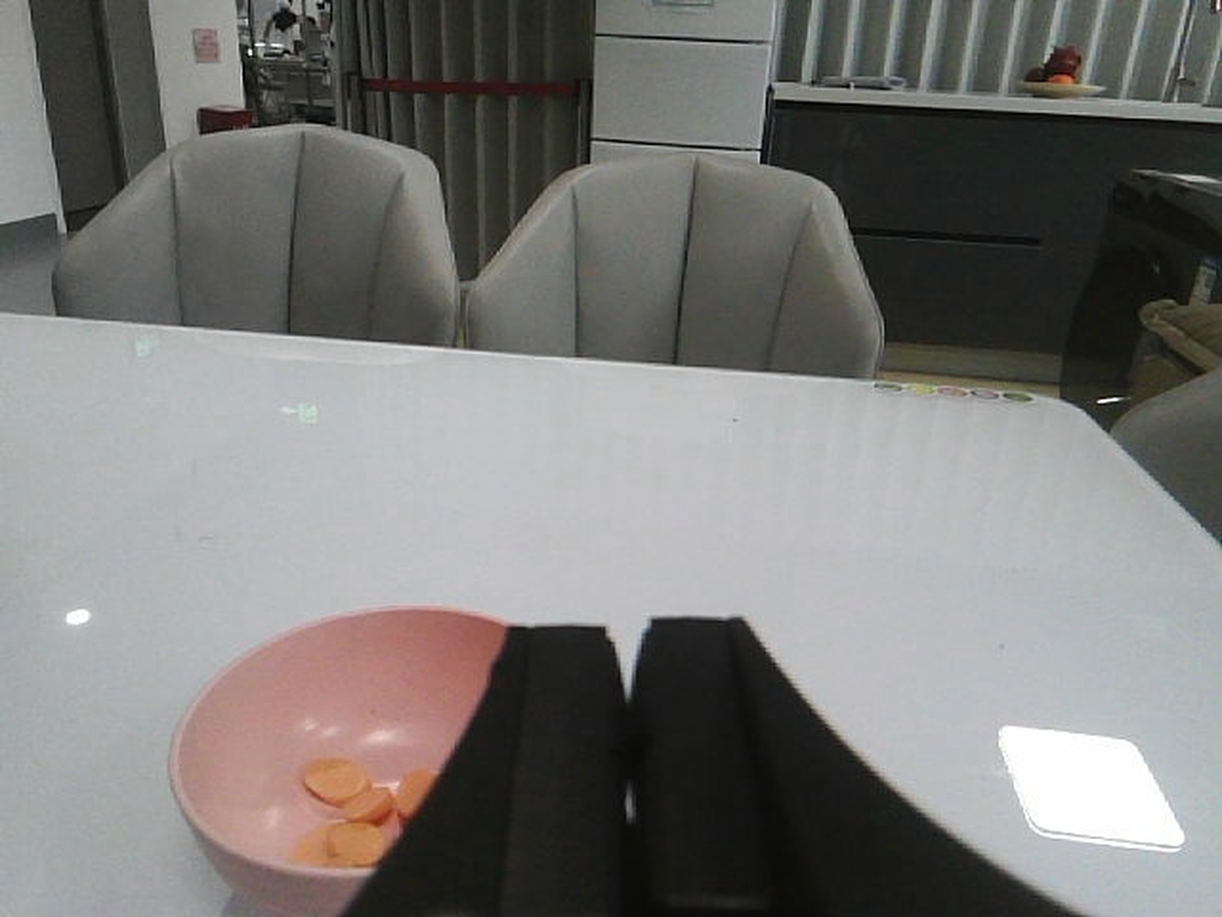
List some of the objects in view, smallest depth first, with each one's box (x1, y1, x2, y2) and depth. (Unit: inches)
- orange carrot slice: [327, 821, 388, 867]; 12.7 in
- orange carrot slice: [290, 823, 334, 865]; 12.8 in
- orange carrot slice: [342, 787, 395, 823]; 13.6 in
- orange carrot slice: [302, 758, 370, 806]; 13.9 in
- orange carrot slice: [395, 768, 437, 820]; 14.0 in
- pink bowl: [170, 608, 506, 917]; 14.9 in
- gray upholstered chair: [1111, 369, 1222, 541]; 28.0 in
- gray upholstered chair: [464, 153, 884, 378]; 45.1 in
- gray upholstered chair: [53, 124, 458, 346]; 47.4 in

